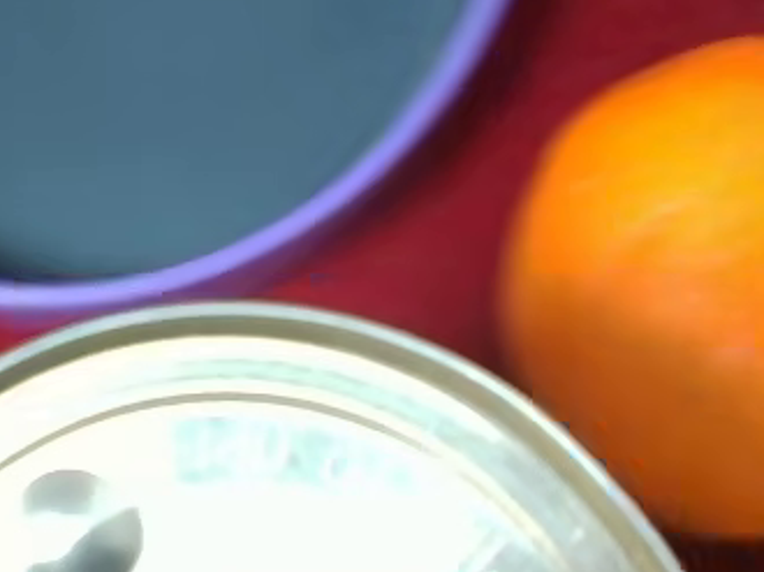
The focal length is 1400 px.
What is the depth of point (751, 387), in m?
0.19
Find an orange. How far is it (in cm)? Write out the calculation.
Location: (704, 274)
Edges: (701, 49), (701, 531)
Size in pixels = 531 - 49 = 482 px
True size ≈ 7.1 cm
Depth = focal length · true size / size in pixels = 1400 · 7.1 / 482 = 20.6 cm
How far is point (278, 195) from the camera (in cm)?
24.9
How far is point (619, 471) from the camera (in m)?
0.21
